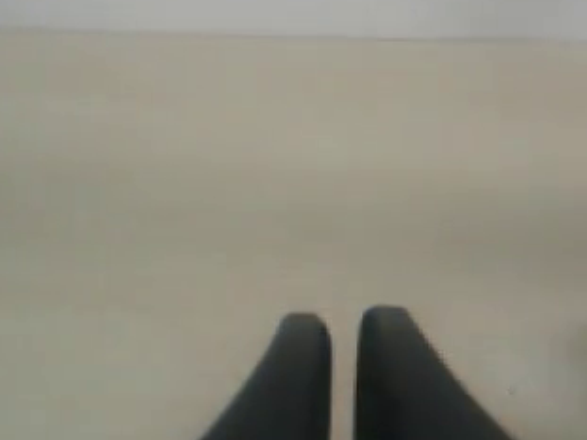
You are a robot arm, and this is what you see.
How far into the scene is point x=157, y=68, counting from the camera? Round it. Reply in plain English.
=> Close to 62 cm.
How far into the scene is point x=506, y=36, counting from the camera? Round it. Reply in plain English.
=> Close to 68 cm.
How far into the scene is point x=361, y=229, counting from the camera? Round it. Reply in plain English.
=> Close to 47 cm.
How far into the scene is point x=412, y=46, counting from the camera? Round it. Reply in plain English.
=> Close to 67 cm.
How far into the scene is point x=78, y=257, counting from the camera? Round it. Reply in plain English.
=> Close to 44 cm.
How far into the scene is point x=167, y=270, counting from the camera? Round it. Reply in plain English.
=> Close to 44 cm.
